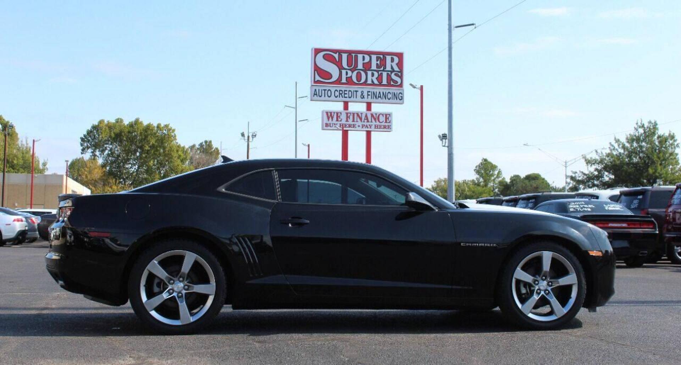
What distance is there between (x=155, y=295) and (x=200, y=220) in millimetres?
662

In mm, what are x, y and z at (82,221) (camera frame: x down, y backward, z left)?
(300, -5301, 1969)

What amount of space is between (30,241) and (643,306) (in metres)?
23.1

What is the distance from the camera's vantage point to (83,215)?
5328mm

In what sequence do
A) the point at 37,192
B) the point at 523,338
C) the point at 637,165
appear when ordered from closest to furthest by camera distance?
the point at 523,338 < the point at 637,165 < the point at 37,192

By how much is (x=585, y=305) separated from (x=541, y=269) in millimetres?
547

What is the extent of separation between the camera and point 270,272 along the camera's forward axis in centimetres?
525

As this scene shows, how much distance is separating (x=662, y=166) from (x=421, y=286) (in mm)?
54160

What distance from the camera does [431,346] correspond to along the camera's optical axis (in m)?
4.84

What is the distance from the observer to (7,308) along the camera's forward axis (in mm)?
6594

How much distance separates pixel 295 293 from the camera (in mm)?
5254

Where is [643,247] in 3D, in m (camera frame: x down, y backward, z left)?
(1.21, -13.04, -5.70)

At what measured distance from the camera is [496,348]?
15.7ft

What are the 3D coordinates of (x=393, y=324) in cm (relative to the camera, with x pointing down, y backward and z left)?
(120, -587, -44)

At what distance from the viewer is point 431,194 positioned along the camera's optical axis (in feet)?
18.5

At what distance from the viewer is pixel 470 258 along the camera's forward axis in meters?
5.38

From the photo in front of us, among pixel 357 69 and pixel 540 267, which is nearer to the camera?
pixel 540 267

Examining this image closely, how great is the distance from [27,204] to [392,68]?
63712 millimetres

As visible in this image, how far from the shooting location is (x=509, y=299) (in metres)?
5.38

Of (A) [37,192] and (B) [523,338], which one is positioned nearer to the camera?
(B) [523,338]

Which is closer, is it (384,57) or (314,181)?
(314,181)

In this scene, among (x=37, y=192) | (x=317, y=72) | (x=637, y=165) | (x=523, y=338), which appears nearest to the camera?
(x=523, y=338)

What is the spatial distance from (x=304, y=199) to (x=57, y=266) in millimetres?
1977
